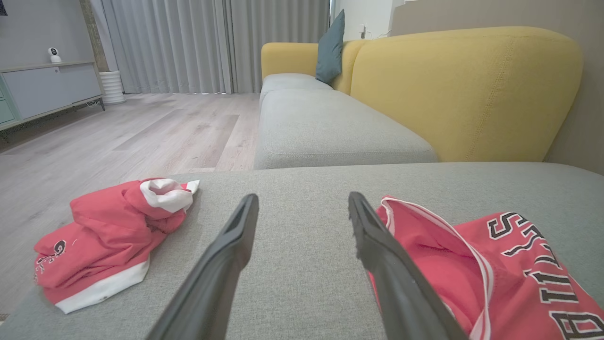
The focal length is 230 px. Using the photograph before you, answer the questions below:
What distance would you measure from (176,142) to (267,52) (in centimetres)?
161.9

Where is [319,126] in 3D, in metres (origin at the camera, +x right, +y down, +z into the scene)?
(0.057, -0.176, 0.754)

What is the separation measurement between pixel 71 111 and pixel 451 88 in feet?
11.18

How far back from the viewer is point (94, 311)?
208 millimetres

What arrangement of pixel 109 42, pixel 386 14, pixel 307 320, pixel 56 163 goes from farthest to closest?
1. pixel 109 42
2. pixel 386 14
3. pixel 56 163
4. pixel 307 320

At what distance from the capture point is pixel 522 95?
0.57 metres

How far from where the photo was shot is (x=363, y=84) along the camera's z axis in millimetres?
1375

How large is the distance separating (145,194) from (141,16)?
3988mm

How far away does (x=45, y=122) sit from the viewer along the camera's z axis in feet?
6.60

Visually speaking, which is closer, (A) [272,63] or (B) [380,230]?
(B) [380,230]

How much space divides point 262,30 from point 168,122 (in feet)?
6.80

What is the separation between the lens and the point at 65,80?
191.4cm

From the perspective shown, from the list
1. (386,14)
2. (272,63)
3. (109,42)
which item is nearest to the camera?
(386,14)

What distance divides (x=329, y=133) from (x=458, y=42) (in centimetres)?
49.1

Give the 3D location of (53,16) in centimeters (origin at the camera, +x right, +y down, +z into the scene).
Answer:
(-247.5, -163.5, 208.0)

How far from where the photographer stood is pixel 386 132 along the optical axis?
74.6 cm

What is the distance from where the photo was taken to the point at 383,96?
1.12 m

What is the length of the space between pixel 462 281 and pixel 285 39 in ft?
12.43

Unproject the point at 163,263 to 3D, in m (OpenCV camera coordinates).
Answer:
(-0.156, 0.093, 0.254)

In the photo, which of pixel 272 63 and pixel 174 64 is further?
pixel 174 64

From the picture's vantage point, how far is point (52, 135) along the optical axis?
1.72m

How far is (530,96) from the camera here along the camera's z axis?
57.3 cm

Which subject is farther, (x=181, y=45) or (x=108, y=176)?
(x=181, y=45)
